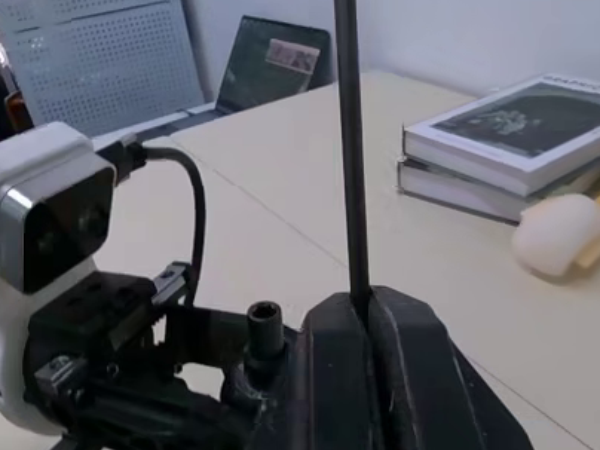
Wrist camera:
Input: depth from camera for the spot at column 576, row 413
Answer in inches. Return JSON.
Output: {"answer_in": 13.2}
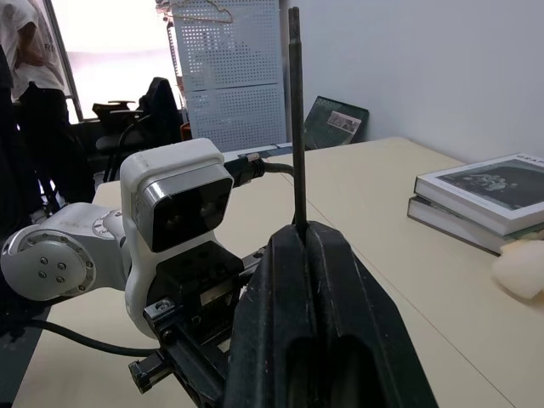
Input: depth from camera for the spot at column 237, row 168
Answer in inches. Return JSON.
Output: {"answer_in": 6.9}
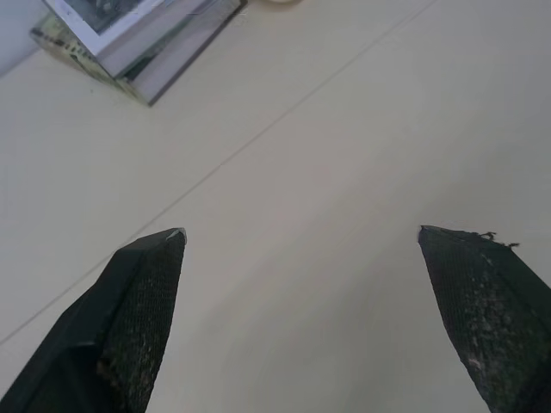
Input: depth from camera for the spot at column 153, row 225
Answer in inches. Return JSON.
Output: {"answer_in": 10.6}
